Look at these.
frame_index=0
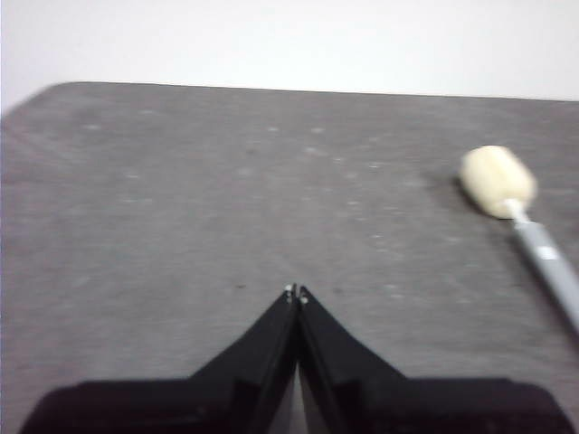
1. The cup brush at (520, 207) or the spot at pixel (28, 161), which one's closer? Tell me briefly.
That would be the cup brush at (520, 207).
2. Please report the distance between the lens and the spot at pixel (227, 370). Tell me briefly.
Looks like 3.2 in.
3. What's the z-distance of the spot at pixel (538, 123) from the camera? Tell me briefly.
I'd estimate 26.1 in.
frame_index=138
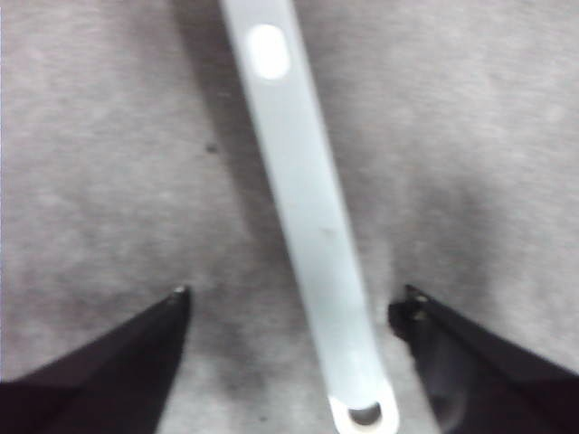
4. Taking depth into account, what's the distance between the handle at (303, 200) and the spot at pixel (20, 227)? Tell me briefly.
My estimate is 3.6 in.
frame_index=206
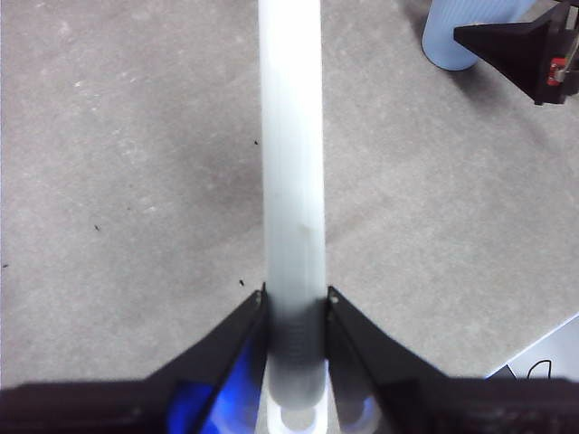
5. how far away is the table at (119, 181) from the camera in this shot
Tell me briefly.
13.3 in from the camera.
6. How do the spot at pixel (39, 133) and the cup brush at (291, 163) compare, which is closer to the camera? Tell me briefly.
The cup brush at (291, 163).
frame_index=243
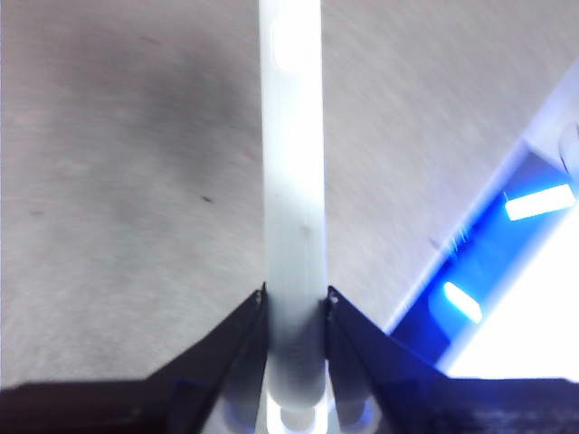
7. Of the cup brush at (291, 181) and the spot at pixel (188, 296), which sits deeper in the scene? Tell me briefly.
The spot at pixel (188, 296) is further away.
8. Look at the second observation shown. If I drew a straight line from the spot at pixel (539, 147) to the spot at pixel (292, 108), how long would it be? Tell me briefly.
Just about 3.3 in.
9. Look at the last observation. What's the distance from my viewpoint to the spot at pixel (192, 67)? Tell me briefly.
Roughly 11.2 in.
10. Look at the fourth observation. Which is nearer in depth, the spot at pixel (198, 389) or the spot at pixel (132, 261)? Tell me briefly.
The spot at pixel (198, 389) is nearer.
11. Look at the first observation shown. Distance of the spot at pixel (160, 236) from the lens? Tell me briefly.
Depth: 13.6 in.
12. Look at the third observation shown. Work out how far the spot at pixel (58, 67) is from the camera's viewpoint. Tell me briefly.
I'd estimate 14.5 in.
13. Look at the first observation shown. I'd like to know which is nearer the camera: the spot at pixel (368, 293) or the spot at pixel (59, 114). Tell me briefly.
The spot at pixel (368, 293) sits closer.
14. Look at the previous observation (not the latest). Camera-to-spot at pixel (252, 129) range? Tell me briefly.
Maybe 14.0 in.
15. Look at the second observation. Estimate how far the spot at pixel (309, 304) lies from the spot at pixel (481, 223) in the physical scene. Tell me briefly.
Around 2.5 in, point to point.
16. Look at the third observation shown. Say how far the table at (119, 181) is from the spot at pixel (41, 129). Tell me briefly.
Best guess: 3.3 in.
